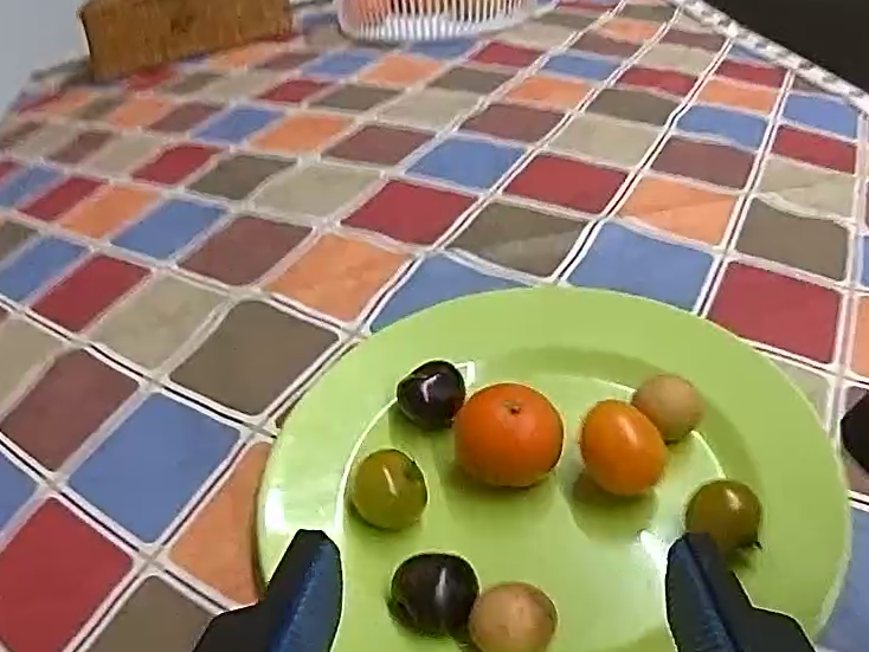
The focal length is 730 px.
**Question:** Measure the straight-line distance from the wicker box near (225, 2) to the large orange near (508, 436).
**Answer:** 72.3 centimetres

**Question:** Quick check: width of the large orange near (508, 436)?
**Answer:** 4.0 centimetres

**Question:** Looking at this photo, what's the depth of the large orange near (508, 436)?
**Answer:** 26.2 centimetres

